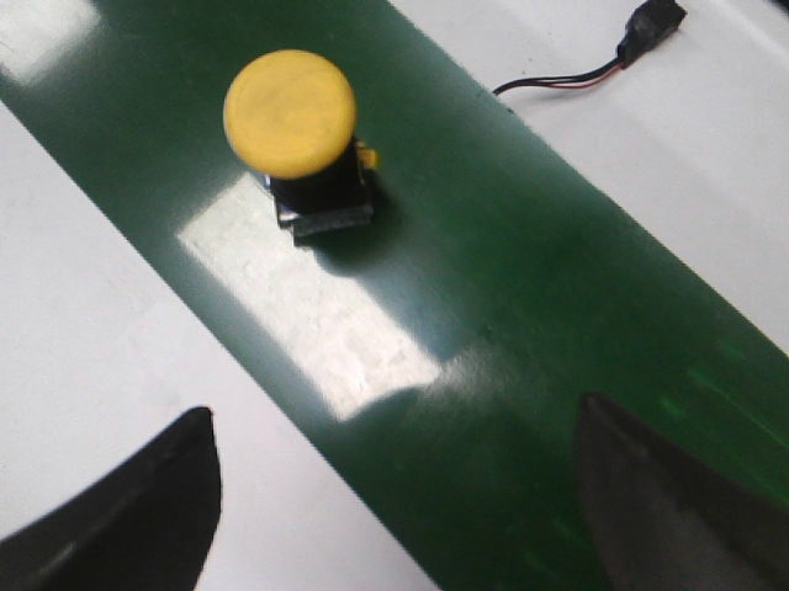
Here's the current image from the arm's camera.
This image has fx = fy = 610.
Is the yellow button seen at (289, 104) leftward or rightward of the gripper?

Left

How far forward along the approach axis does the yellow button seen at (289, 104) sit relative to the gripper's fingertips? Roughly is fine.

Roughly 7 cm

